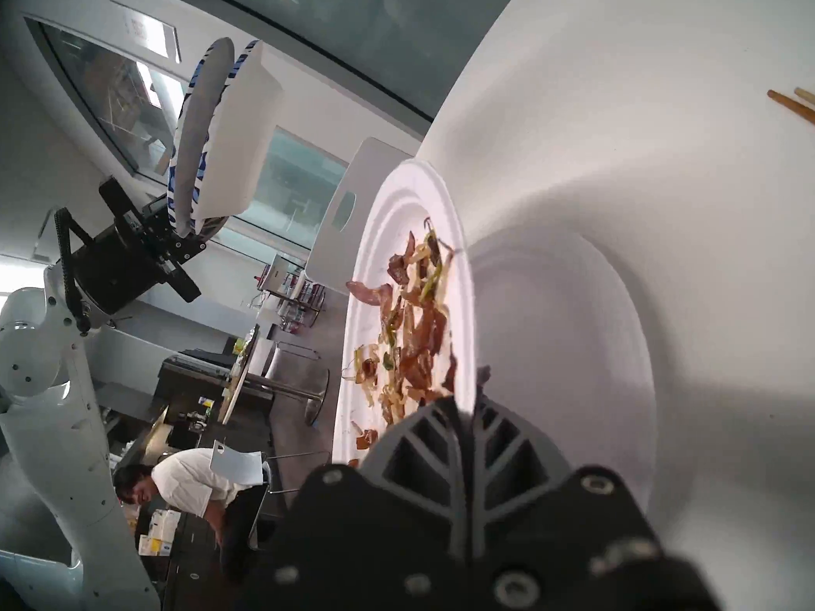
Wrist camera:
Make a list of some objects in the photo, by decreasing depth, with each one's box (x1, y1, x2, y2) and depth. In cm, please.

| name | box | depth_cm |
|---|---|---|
| white chair | [263, 341, 331, 426] | 381.5 |
| white chair | [210, 441, 330, 550] | 218.3 |
| white chair | [305, 138, 411, 294] | 102.1 |

